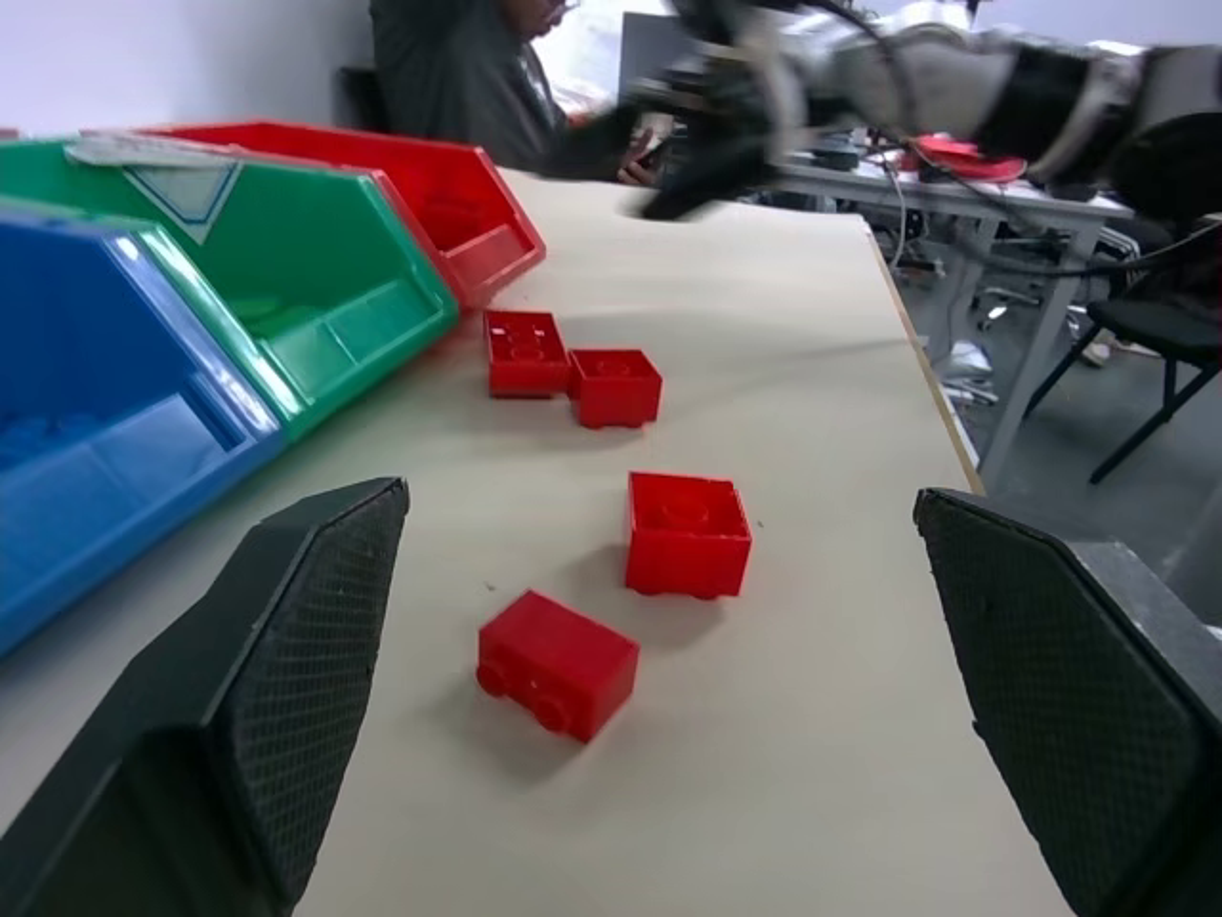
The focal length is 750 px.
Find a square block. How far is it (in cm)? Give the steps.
Location: (617, 383)
Opposite edges: (569, 388), (661, 388)
Apparent span = 661 − 569 = 92 px
True span ≈ 3.6 cm
Distance from the camera = focal length × true span ÷ apparent span = 750 × 3.6 ÷ 92 = 29.3 cm
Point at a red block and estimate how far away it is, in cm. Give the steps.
Location: (554, 660)
Opposite edges: (482, 631), (624, 702)
Apparent span = √((624 − 482)² + (702 − 631)²) = 159 px
True span ≈ 3.6 cm
Distance from the camera = focal length × true span ÷ apparent span = 750 × 3.6 ÷ 159 = 17.0 cm
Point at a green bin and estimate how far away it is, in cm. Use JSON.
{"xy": [329, 342], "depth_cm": 25.1}
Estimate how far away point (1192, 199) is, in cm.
33.6
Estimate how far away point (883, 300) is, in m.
0.489
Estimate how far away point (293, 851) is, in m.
0.066
